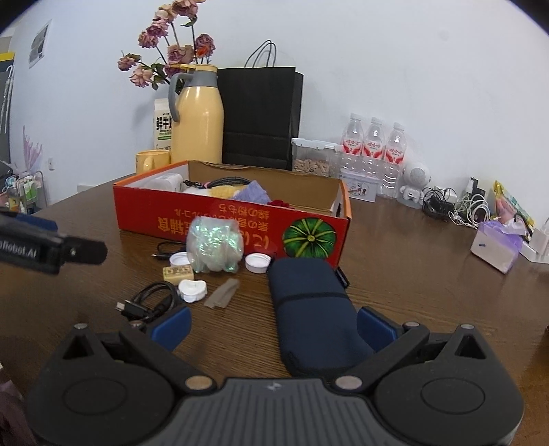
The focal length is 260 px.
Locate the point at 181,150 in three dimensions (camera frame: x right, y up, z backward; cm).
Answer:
(-23.5, 24.5, -57.8)

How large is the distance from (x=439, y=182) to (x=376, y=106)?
0.301m

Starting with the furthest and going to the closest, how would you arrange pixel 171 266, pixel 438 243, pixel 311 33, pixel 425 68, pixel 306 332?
1. pixel 311 33
2. pixel 425 68
3. pixel 438 243
4. pixel 171 266
5. pixel 306 332

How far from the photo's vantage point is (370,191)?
61.3 cm

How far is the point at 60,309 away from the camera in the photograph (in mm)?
183

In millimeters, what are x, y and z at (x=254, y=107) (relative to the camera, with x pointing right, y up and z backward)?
(-56, 385, -626)

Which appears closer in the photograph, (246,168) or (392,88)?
(246,168)

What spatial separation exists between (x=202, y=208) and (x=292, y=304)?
0.161m

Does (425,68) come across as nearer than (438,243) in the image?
No

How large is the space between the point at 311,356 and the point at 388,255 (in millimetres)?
254

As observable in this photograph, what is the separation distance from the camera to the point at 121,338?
77 mm

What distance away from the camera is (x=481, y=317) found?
0.234 metres

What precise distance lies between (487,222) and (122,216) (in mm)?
650

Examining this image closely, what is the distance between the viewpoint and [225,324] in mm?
211

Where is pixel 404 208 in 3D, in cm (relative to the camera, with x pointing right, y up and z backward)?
(34.2, 10.3, -61.3)

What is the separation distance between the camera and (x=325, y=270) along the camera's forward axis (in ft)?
0.823

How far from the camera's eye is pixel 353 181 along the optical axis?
2.008 ft

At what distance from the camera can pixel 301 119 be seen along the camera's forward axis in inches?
27.64

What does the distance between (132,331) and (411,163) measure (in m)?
0.753

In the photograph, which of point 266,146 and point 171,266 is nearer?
point 171,266

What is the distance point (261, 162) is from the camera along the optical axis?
0.680 metres

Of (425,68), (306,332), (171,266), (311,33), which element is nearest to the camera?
(306,332)

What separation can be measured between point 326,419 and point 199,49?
716 mm
